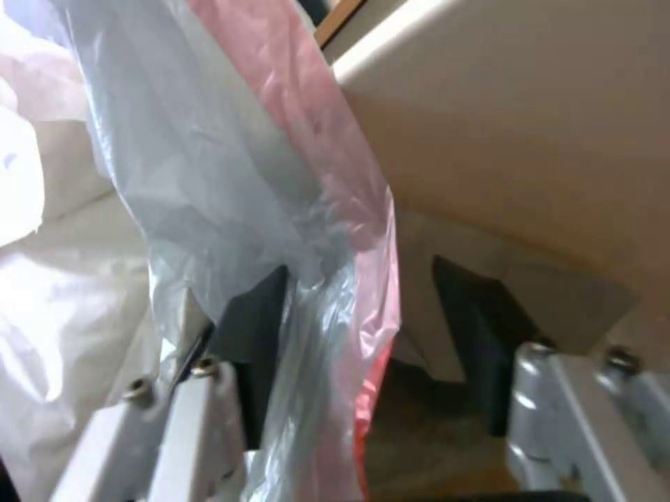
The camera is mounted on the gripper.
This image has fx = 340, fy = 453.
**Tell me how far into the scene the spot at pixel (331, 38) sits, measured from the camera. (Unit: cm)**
33.6 cm

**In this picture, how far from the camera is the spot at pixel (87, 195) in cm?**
35.5 cm

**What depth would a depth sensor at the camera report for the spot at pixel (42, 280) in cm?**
34.4 cm

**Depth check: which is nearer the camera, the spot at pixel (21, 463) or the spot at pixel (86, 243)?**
the spot at pixel (21, 463)

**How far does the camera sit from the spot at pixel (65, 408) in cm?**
32.9 cm

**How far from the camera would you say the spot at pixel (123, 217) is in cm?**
37.7 cm

